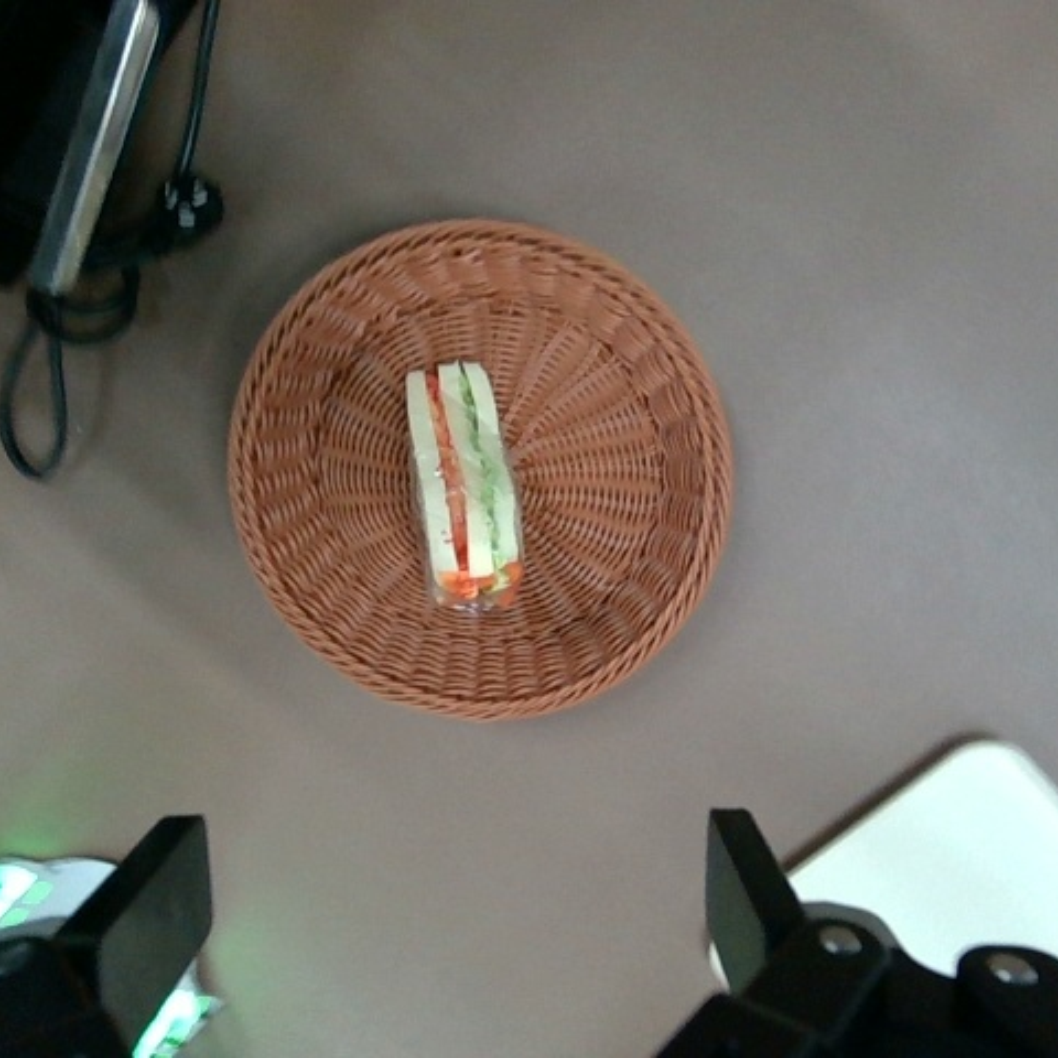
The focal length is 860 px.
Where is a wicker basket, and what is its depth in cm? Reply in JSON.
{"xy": [618, 587], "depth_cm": 54.7}
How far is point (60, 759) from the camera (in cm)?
62.2
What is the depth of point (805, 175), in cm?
49.2
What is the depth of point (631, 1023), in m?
0.647
